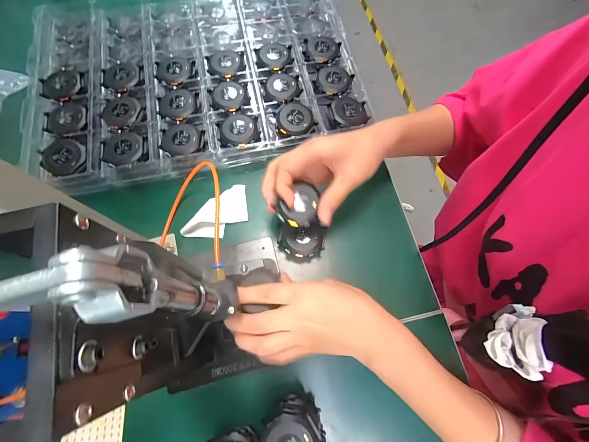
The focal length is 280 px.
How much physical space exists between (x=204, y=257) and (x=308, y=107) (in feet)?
0.769

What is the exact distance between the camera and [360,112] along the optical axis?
1.196 feet

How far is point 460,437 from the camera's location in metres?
0.232

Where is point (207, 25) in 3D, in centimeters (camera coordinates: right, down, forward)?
(-13.6, -30.4, 43.2)

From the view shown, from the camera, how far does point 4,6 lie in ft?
1.695

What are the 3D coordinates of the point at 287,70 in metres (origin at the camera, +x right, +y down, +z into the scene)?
(-0.010, -0.215, 0.396)

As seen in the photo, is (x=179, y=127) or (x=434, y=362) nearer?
(x=434, y=362)

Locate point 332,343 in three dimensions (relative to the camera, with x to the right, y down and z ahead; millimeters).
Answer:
(35, 113, 255)

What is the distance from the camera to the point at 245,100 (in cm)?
37.1

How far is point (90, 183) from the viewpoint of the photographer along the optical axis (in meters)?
0.336

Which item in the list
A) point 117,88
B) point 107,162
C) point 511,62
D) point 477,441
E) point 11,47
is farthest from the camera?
point 11,47

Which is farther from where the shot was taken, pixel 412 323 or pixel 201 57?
pixel 201 57

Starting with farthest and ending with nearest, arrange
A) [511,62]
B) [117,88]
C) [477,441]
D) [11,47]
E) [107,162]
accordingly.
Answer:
[11,47] > [117,88] > [107,162] > [511,62] > [477,441]

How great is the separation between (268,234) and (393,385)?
0.207 meters

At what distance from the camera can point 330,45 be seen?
1.348ft

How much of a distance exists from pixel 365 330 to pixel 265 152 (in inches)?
9.38

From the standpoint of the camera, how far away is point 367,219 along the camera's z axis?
387 millimetres

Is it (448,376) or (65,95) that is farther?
(65,95)

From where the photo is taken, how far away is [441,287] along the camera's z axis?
1.414 ft

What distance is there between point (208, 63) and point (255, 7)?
0.154 m

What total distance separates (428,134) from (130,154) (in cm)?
35.9

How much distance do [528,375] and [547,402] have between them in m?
0.063

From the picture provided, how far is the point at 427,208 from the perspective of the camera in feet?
3.812
